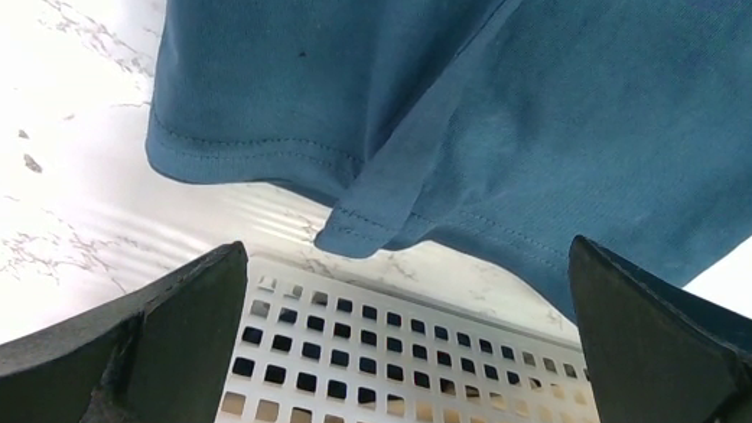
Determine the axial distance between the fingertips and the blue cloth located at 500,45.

Approximately 5.3 centimetres

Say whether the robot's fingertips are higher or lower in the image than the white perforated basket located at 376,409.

Higher

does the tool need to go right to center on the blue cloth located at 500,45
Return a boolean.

True

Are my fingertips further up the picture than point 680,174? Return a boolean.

False

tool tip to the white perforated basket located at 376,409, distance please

Approximately 6.9 centimetres

